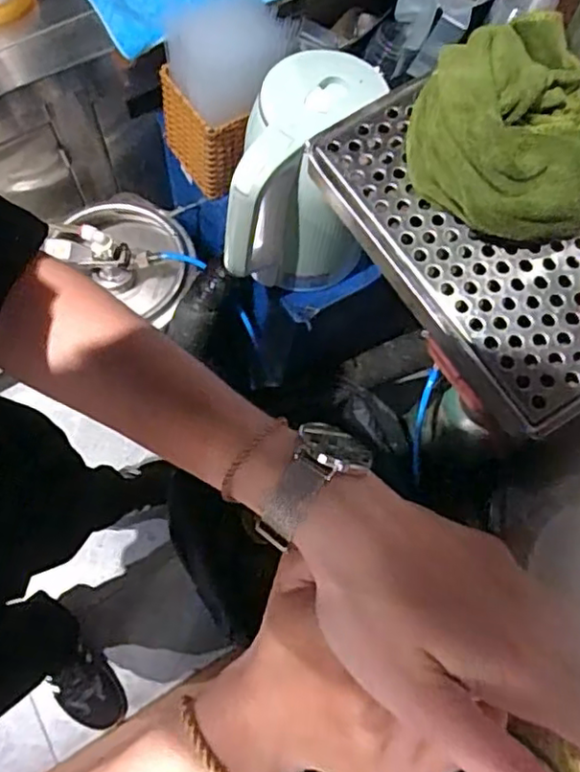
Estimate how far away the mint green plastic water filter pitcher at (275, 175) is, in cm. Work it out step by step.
Edge pixels: (325, 50), (284, 289)
Physical size ≈ 27.3 cm
Apparent size = sqrt((325 - 284)^2 + (289 - 50)^2) = 242 px
Focal length ≈ 630 px
Depth = focal length * physical size / apparent size = 630 * 27.3 / 242 = 71.1 cm
